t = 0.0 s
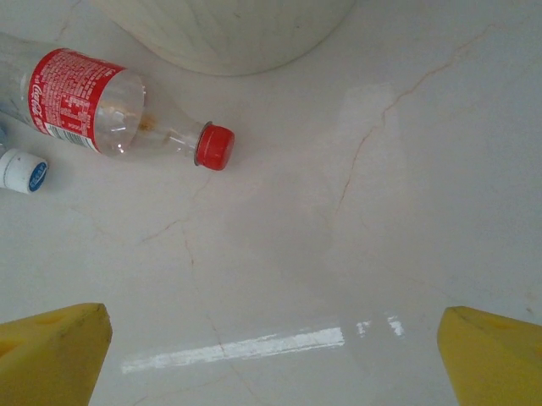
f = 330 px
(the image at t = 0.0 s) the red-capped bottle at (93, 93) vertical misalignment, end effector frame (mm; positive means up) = +42
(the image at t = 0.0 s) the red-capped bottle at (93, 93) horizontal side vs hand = left
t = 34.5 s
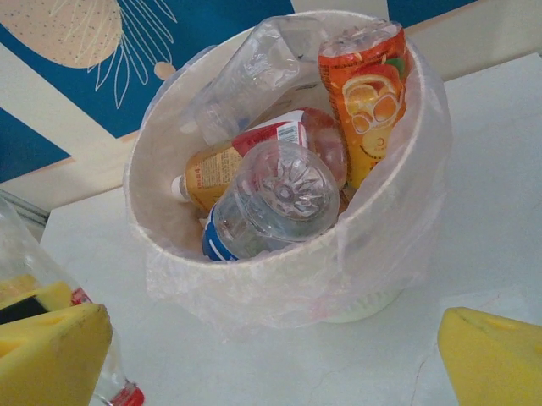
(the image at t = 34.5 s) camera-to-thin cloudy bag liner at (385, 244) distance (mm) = 213
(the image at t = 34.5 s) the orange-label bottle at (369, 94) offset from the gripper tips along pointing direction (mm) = 181
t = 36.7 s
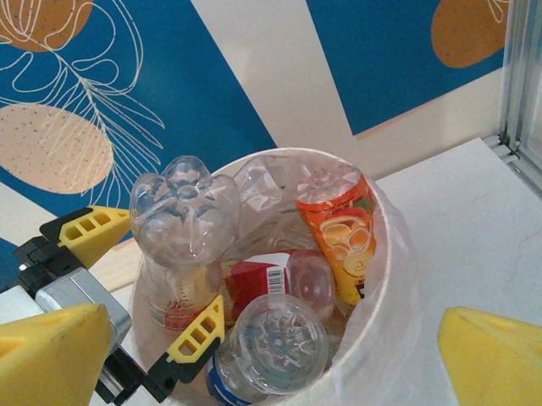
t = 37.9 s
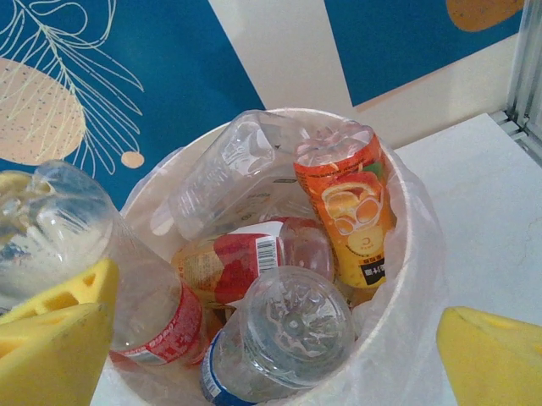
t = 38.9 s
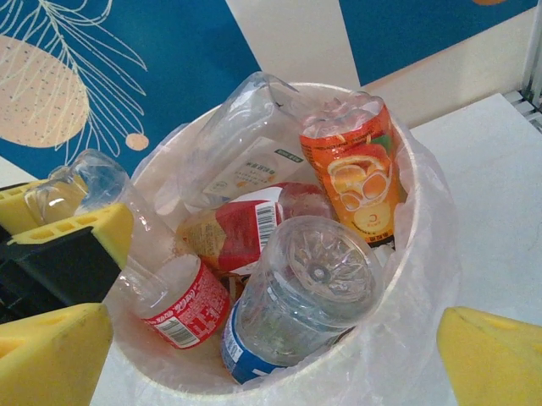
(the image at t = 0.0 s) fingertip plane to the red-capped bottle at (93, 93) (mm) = 141
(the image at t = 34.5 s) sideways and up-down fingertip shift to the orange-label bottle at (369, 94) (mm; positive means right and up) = +69, +35
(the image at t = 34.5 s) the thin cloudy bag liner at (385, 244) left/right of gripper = right
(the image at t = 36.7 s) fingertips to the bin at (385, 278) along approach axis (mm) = 117
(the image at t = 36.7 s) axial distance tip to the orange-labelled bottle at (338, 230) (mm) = 171
